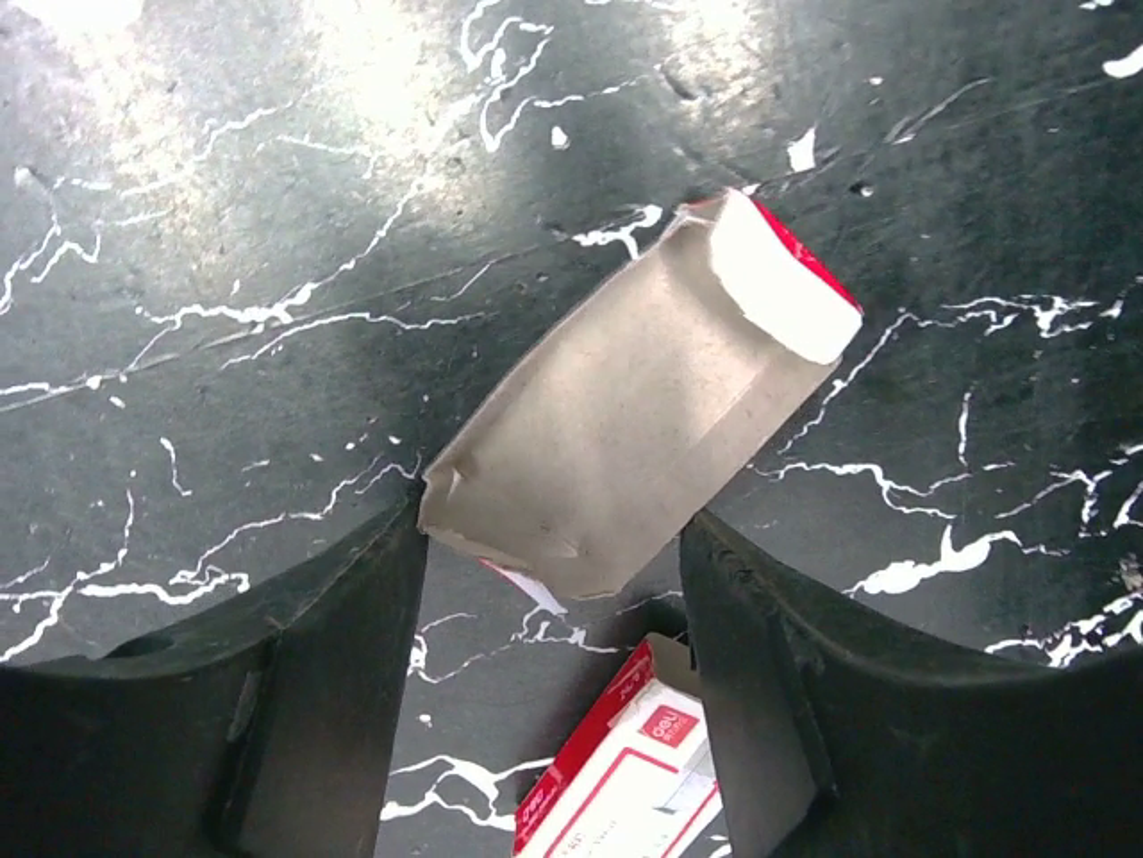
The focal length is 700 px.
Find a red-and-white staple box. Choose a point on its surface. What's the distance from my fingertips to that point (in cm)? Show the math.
Where the fingertips would meet: at (549, 522), depth ≈ 14.9 cm
Red-and-white staple box: at (625, 787), depth ≈ 16.0 cm
Forward = object depth − fingertip depth = 16.0 − 14.9 = 1.1 cm
Right of the fingertips ≈ 1.7 cm
Down from the fingertips ≈ 6.3 cm
Total distance = √(forward² + right² + down²) = √(1.1² + 1.7² + 6.3²) = 6.6 cm
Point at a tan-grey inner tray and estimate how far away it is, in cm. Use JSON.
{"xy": [625, 431], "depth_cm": 10.8}
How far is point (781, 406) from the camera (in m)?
0.108
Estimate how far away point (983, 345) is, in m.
0.138
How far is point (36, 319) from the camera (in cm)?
13.1
